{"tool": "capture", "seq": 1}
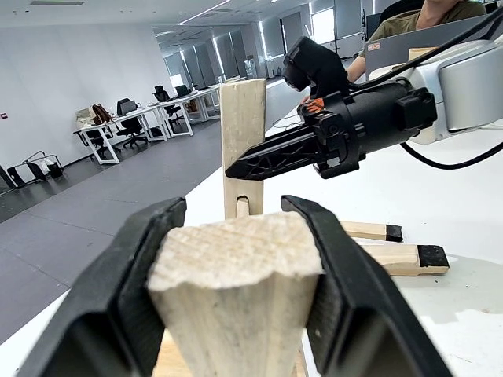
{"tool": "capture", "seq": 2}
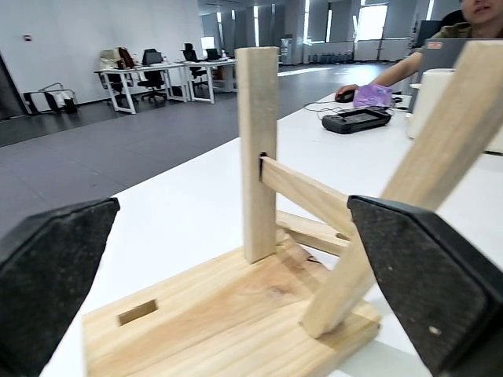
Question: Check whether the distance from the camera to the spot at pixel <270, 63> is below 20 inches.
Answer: yes

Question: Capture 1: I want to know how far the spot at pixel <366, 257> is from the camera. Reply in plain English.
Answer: Somewhere near 2.4 inches.

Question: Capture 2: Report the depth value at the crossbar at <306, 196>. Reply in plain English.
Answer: Approximately 7.1 inches.

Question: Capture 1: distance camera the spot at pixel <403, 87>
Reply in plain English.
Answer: The spot at pixel <403, 87> sits about 7.2 inches away.

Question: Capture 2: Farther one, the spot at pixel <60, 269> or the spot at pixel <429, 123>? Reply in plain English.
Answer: That's the spot at pixel <429, 123>.

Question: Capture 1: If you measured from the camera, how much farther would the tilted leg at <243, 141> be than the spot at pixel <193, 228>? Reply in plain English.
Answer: It's 4.8 inches deeper.

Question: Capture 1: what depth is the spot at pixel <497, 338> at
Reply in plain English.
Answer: 7.7 inches, roughly.

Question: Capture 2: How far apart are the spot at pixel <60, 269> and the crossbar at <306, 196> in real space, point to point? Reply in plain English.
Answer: That's roughly 6.0 inches.

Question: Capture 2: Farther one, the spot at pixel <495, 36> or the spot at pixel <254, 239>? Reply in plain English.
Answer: The farther one is the spot at pixel <495, 36>.

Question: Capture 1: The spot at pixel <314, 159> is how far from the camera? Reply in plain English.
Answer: It's roughly 7.6 inches from the lens.

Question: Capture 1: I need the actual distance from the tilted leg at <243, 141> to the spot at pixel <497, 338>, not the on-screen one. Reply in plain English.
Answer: Estimated: 10.6 inches.

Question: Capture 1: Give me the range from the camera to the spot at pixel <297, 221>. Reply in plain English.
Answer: 2.8 inches from the camera.

